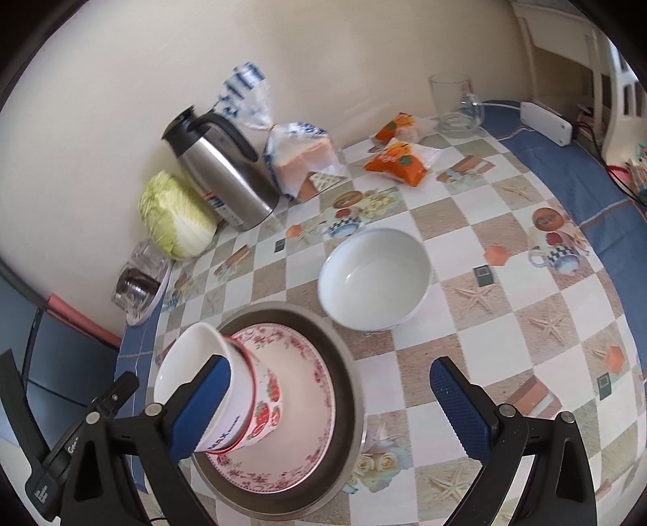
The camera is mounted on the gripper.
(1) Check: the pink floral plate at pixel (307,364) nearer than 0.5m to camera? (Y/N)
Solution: Y
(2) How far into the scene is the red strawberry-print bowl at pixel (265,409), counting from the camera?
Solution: roughly 0.185m
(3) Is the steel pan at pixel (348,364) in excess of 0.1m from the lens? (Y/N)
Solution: Y
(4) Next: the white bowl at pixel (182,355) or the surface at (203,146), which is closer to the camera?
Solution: the white bowl at pixel (182,355)
